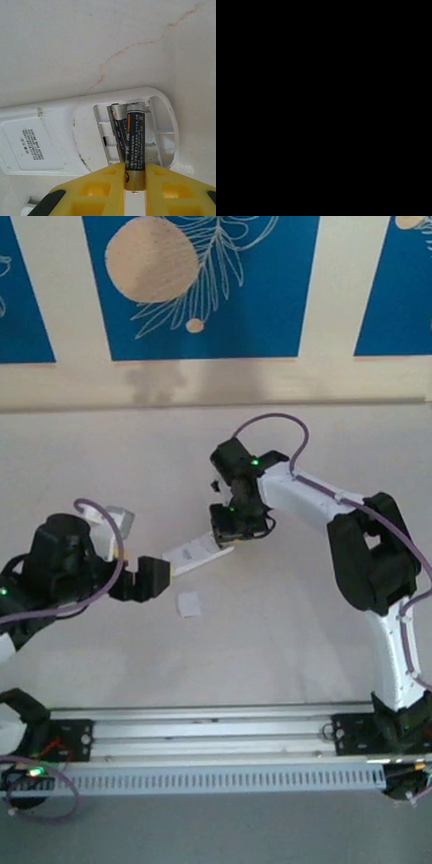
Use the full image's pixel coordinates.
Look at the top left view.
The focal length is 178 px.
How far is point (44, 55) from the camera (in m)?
0.118
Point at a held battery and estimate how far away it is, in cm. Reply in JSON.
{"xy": [135, 144], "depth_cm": 8.9}
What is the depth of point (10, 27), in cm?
11.8
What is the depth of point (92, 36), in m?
0.106
